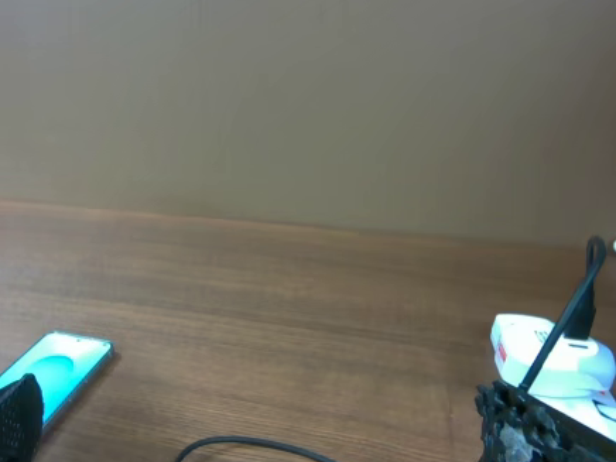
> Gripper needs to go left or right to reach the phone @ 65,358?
Left.
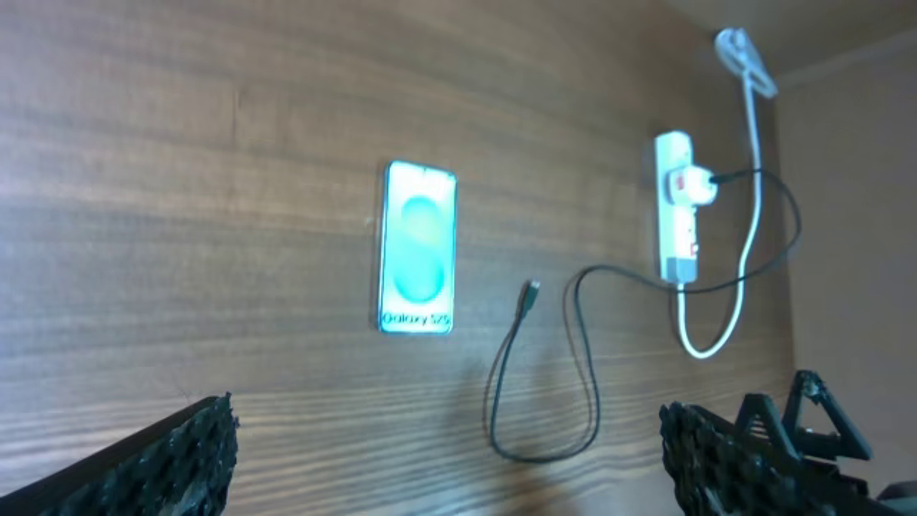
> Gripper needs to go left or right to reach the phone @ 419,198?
Left.
